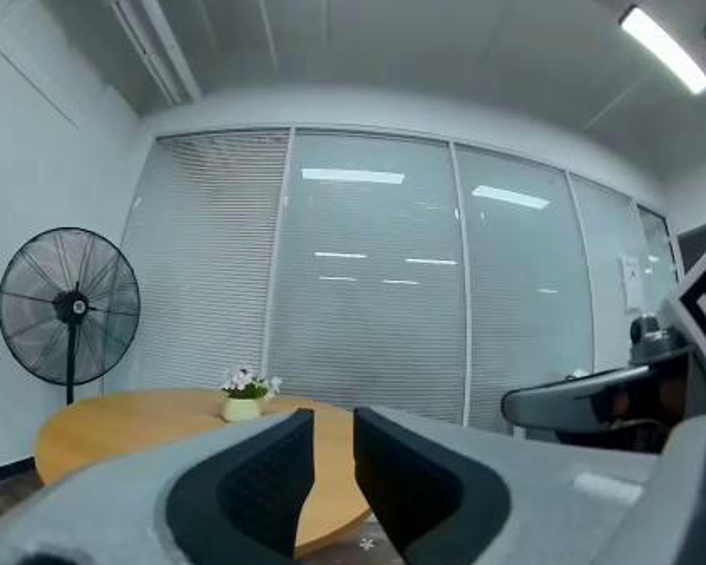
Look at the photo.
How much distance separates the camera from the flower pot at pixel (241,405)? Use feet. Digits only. 2.3
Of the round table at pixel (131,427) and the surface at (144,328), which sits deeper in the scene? surface at (144,328)
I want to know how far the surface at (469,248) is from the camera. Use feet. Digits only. 4.9
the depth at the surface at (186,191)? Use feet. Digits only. 4.6
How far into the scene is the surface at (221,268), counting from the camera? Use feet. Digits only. 4.3
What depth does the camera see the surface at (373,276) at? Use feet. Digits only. 4.6
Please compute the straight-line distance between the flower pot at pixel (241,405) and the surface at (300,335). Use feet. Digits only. 2.0
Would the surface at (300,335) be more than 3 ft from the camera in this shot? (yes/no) Yes
